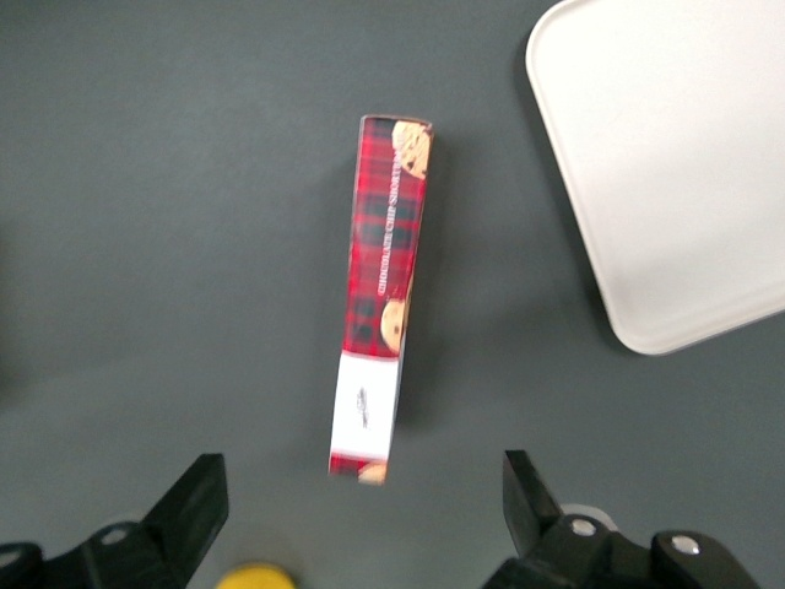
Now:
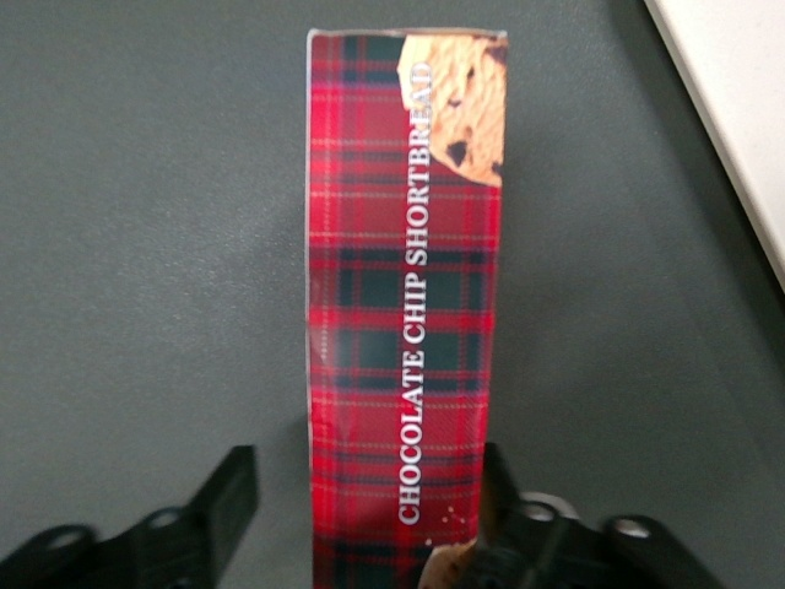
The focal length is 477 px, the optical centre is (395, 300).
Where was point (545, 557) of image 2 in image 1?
on the gripper
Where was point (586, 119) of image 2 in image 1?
[497, 140]
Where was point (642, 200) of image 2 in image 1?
[518, 184]
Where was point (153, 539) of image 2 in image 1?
on the gripper
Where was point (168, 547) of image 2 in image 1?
on the gripper
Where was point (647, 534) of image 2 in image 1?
on the gripper
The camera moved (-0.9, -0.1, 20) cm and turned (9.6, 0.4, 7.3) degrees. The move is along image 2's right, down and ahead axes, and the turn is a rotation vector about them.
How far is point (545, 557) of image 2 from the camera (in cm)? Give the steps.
Same point in image 1: it moves with the camera, so can't triangulate
Estimated depth ~ 9.4 cm
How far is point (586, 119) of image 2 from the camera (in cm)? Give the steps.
Same point in image 1: (497, 140)
Lens distortion: small
With the camera's turn undone = (497, 140) rotated by (-9.6, -0.4, -7.3) degrees = (474, 214)
Disparity in x = 474 - 586 = -112 px
Pixels from centre = 474 - 395 = 79 px
Depth = (focal length * move right - pixels from centre * move ahead) / disparity = (477 * (-0.9) - 79 * 20) / (-112) = (-429.3 - 1580) / (-112) = -2009.3 / (-112) = 17.9 cm
